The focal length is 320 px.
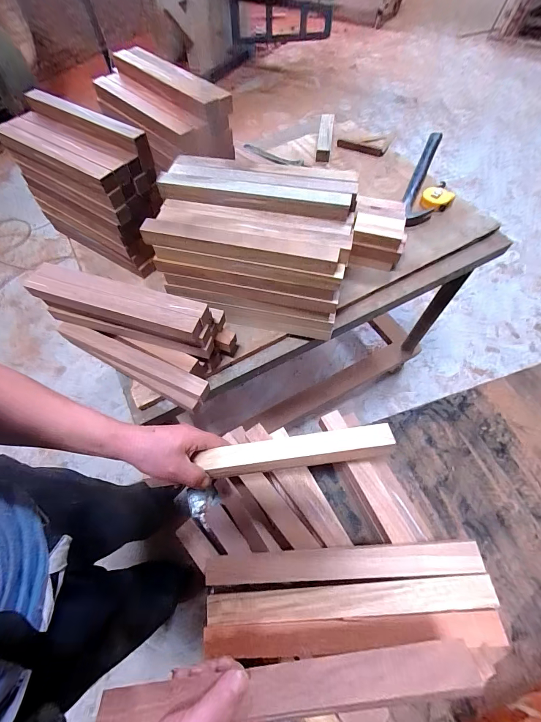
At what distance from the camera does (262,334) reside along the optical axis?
672 millimetres

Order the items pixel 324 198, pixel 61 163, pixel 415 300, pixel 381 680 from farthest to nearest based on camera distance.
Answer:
pixel 415 300, pixel 61 163, pixel 324 198, pixel 381 680

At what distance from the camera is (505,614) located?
46.2cm

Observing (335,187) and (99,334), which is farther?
(99,334)

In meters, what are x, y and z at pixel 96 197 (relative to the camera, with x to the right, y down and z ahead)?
(-0.331, -0.311, 0.576)

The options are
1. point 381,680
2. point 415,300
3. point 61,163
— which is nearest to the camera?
point 381,680

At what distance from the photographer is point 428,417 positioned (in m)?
0.590

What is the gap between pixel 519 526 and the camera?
1.682ft

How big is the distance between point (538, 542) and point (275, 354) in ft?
1.667

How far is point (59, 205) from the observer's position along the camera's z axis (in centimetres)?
68.8

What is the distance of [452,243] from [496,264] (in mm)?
1201

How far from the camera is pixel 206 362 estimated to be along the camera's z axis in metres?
0.600

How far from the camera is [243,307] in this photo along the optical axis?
625mm

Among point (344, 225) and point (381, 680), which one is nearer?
point (381, 680)

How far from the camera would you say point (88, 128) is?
59.0cm

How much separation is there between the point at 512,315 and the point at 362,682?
69.20 inches

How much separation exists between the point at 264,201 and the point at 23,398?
1.455 feet

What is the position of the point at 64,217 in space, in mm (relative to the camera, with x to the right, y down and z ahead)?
(-492, -344, 720)

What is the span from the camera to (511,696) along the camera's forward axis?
41.7cm

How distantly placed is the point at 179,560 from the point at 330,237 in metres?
1.062

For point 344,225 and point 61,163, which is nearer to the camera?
point 344,225

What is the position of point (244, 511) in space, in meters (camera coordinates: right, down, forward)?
(-0.043, 0.225, 0.483)

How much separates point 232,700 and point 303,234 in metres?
0.546
